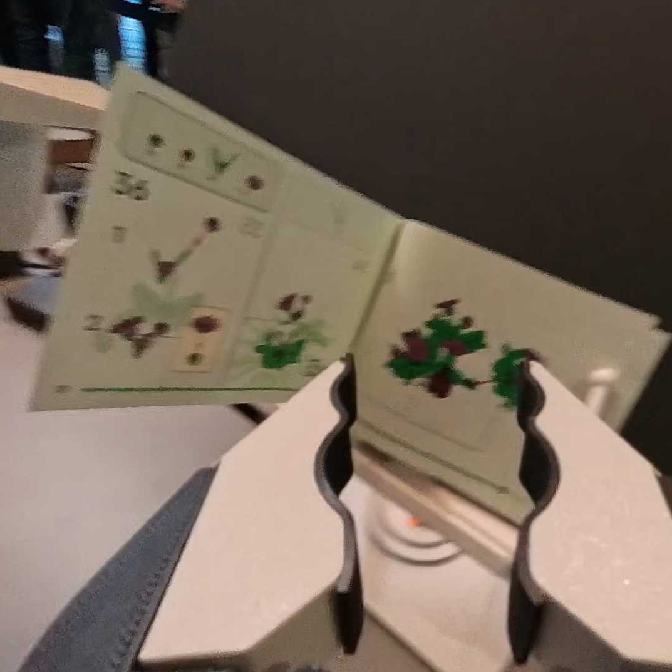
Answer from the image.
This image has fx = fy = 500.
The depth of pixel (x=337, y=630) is 6.9 cm.
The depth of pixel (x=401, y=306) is 23.4 cm.
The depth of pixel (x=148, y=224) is 18.0 cm.
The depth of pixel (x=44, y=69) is 273.4 cm.
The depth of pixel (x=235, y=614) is 6.7 cm.
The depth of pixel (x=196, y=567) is 7.5 cm.
